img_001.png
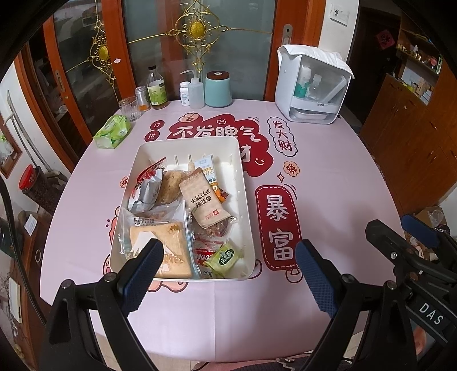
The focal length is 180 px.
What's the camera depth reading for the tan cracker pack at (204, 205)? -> 34.2 cm
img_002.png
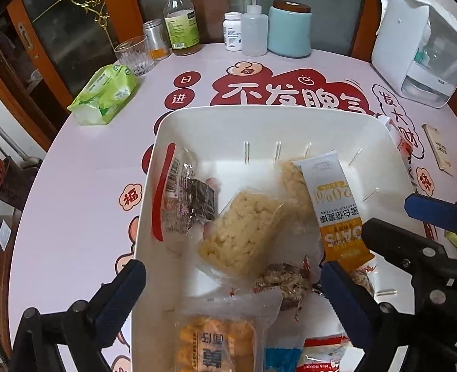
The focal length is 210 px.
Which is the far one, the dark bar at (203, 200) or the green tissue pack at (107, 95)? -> the green tissue pack
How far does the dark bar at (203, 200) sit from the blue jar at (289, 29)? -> 41.7 cm
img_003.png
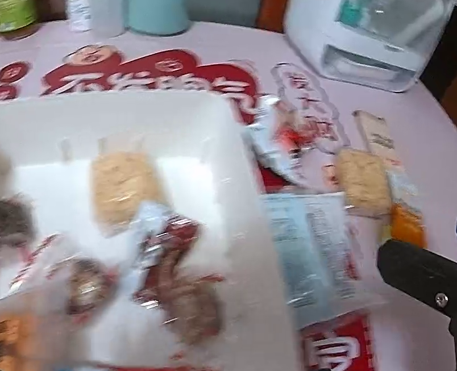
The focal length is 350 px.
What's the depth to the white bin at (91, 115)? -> 30.7 cm
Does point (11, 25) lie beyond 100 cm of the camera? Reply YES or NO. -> NO
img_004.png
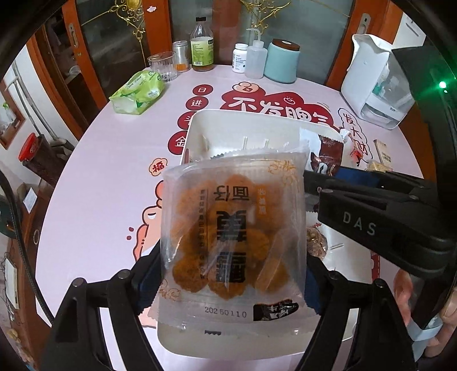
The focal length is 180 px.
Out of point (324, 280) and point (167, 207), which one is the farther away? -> point (167, 207)
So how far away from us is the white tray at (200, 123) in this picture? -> 25.6 cm
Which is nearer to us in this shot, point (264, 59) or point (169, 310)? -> point (169, 310)
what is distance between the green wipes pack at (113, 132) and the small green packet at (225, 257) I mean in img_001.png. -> 56.5 cm
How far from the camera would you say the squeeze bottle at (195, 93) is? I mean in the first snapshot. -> 58.8 cm
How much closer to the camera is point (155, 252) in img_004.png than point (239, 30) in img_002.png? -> 28.8 cm
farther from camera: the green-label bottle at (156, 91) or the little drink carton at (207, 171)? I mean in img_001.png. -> the green-label bottle
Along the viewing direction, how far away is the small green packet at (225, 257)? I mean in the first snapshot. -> 30.9 cm
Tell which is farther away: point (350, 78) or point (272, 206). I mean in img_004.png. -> point (350, 78)
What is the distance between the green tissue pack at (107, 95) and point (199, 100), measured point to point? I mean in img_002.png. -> 18.8 cm
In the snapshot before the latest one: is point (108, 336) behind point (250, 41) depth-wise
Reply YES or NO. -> NO
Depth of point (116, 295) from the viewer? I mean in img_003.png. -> 26.4 cm
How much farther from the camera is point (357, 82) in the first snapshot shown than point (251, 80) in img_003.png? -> 133.6 cm
